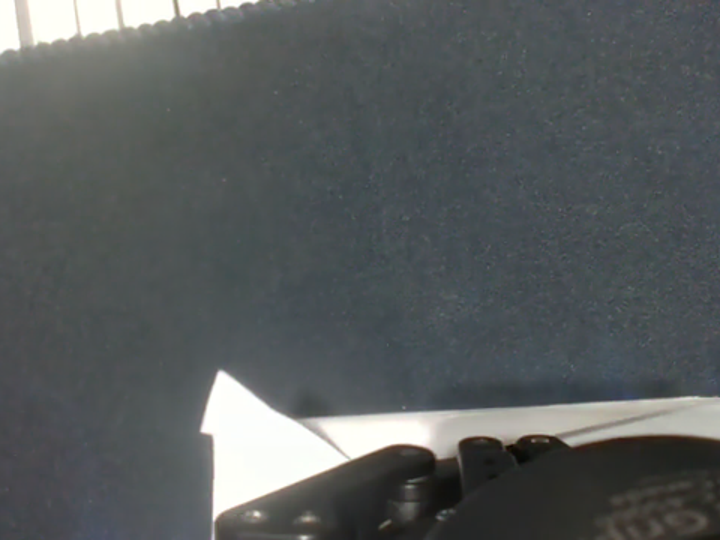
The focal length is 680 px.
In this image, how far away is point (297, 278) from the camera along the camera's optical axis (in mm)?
287

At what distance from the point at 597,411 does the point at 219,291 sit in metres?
0.161

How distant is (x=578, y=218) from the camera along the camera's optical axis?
28.1 centimetres

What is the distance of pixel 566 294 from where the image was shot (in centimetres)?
27.7

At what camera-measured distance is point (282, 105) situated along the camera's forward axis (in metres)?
0.298

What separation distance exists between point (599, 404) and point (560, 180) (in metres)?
0.093

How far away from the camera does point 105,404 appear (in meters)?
0.287

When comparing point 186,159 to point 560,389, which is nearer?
point 560,389

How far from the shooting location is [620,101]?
28.6 cm

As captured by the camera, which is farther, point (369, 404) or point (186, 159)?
point (186, 159)

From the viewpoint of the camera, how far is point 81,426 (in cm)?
28.7

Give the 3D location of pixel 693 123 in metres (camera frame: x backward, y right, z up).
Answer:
(-0.282, 0.139, 0.061)

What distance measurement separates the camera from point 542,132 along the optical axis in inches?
11.29

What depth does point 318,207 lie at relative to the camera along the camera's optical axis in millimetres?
291

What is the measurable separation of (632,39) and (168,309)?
229mm

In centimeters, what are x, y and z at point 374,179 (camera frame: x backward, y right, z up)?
(-29.0, 0.6, 3.9)

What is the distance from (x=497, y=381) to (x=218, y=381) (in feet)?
0.378

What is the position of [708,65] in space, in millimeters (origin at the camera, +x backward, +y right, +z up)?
(-285, 147, 86)

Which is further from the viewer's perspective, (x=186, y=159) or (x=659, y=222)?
(x=186, y=159)

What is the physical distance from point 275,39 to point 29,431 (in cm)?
19.8

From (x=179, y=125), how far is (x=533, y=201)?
157 mm
